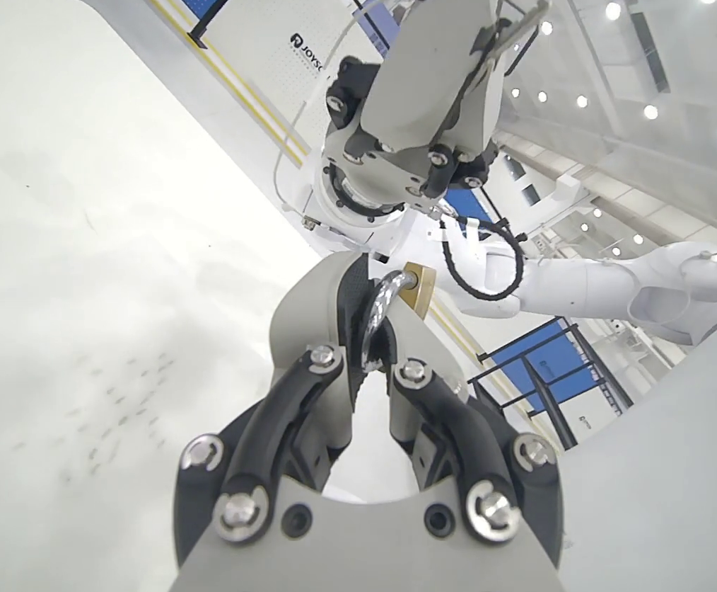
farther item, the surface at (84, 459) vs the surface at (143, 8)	The surface at (143, 8).
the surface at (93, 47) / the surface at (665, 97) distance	706 cm.
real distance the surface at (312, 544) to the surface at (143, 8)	329 cm.
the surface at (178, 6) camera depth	249 cm.
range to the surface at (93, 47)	45 cm.
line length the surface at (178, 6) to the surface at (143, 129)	308 cm.
